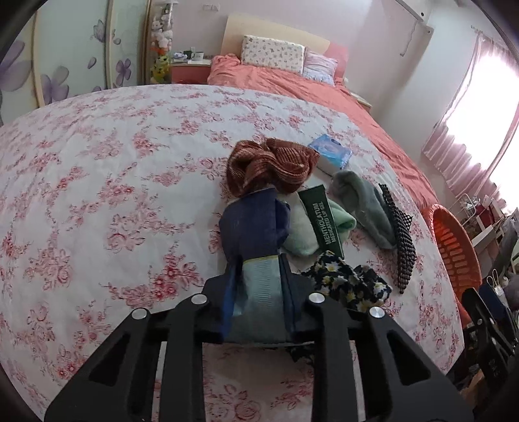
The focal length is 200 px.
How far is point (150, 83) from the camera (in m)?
1.644
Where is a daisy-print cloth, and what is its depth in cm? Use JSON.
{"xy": [350, 286], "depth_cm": 10.5}
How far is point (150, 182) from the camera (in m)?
0.168
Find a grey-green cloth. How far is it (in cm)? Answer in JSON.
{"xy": [360, 201], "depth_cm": 18.5}
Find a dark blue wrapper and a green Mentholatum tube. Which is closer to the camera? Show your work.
Dark blue wrapper: pixel (256, 224), depth: about 12.4 cm
Green Mentholatum tube: pixel (321, 224), depth: about 16.0 cm
Depths: 12.4 < 16.0
Closer: dark blue wrapper
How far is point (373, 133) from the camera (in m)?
1.208
